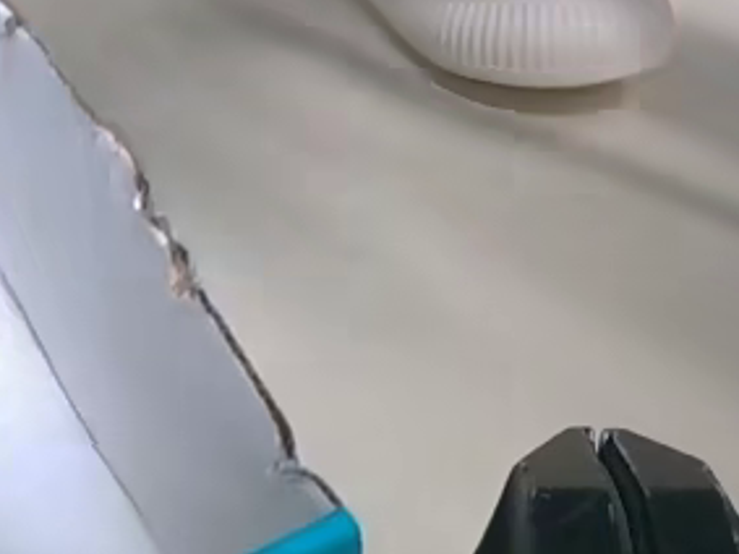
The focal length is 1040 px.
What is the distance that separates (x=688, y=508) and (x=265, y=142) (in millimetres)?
252

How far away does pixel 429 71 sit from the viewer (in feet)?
1.148

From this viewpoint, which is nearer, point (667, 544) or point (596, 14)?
point (667, 544)

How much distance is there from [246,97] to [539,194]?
0.095 m

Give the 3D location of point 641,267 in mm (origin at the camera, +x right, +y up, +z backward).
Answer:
(75, 3, -279)

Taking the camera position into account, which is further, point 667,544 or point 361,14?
point 361,14

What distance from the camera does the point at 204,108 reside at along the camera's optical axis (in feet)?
1.064

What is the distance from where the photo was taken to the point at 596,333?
25.8cm

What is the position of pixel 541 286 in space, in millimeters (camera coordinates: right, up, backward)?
(46, -2, -270)

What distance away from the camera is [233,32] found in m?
0.358

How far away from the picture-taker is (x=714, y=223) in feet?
0.970

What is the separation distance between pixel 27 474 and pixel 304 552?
12.4 centimetres

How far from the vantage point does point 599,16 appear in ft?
1.090

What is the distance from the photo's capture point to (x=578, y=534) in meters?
0.069

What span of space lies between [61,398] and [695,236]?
175 millimetres

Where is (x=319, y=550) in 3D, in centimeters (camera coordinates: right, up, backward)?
(-0.5, -2.9, -10.8)

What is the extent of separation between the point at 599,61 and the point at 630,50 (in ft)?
0.039

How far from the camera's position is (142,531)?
0.670 feet

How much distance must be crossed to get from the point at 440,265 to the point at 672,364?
6.6 centimetres

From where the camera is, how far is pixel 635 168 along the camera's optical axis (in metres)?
0.315
